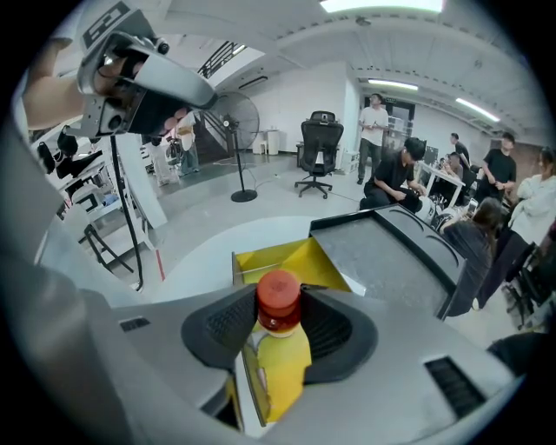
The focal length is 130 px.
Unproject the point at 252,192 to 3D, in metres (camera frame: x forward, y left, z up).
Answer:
(2.127, 0.437, 0.439)

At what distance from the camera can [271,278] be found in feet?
0.302

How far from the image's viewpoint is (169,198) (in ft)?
5.192

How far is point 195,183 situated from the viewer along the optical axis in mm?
1853

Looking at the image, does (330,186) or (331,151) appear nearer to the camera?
(331,151)

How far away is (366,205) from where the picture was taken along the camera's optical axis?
4.533 ft

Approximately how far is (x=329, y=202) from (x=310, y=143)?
87.5 cm

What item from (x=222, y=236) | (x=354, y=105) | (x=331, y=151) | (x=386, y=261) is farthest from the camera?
(x=354, y=105)

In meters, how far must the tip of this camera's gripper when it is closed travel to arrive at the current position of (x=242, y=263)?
0.102

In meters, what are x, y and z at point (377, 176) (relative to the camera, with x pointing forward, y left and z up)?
(1.220, -1.104, 0.469)

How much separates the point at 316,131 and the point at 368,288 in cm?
177.6

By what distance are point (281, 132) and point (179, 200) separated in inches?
139.42

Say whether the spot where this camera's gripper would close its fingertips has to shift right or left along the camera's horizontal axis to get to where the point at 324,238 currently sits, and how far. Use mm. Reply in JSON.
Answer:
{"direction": "right", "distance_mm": 78}

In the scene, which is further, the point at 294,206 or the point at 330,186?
the point at 330,186

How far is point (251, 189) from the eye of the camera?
2245 millimetres

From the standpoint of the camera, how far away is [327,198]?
196.6 cm

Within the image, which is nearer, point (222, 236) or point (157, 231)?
point (222, 236)

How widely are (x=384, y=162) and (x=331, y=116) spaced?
81.6 cm

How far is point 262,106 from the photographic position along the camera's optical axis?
3527 mm

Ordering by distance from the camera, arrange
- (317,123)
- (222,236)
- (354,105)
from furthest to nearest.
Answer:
(354,105) > (317,123) > (222,236)

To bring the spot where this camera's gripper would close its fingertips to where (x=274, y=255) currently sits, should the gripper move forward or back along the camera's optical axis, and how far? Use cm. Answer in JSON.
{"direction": "forward", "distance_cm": 9.8}

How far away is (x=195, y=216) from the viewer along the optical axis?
1.618m

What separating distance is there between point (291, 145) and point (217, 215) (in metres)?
3.269

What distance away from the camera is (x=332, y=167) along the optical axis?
1687mm

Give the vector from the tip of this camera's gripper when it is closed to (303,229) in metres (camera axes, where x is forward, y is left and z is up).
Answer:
(0.214, -0.069, 0.026)

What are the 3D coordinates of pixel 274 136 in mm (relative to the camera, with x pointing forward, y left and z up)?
(3635, 139, 2521)

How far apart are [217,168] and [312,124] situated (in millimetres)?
2231
